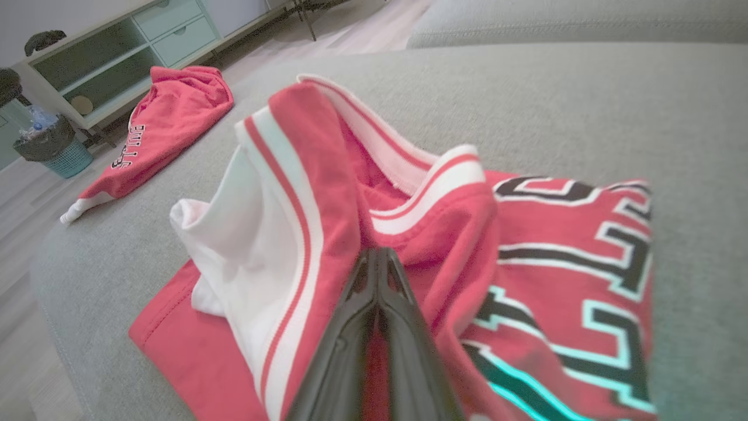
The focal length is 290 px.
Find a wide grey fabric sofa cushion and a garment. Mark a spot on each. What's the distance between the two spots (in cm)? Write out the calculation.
Wide grey fabric sofa cushion: pixel (460, 22), depth ≈ 46.7 cm
Garment: pixel (300, 209), depth ≈ 10.2 cm
Gap in the image plane ≈ 38.0 cm
Depth gap = 46.7 − 10.2 = 36.5 cm
Total distance = √(gap in the image plane² + depth gap²) = √(38.0² + 36.5²) = 52.7 cm
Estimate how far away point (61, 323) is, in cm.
23.5
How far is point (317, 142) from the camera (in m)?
0.10
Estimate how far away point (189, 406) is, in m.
0.14
